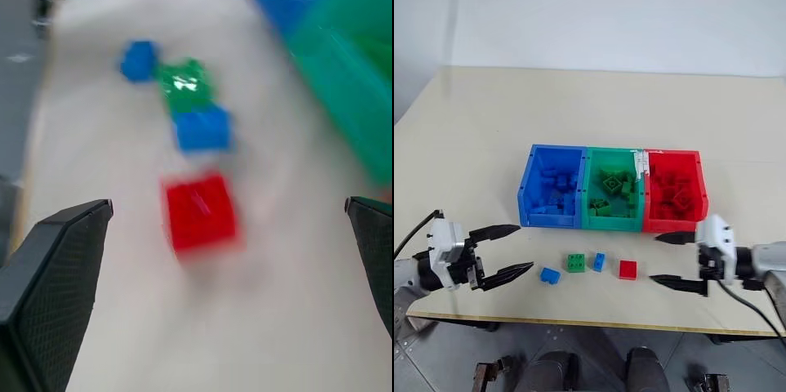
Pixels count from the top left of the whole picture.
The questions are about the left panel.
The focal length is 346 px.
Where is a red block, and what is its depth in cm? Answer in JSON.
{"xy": [200, 213], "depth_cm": 15.7}
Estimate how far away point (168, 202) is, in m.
0.16
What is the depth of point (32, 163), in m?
0.21
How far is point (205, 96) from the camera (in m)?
0.21
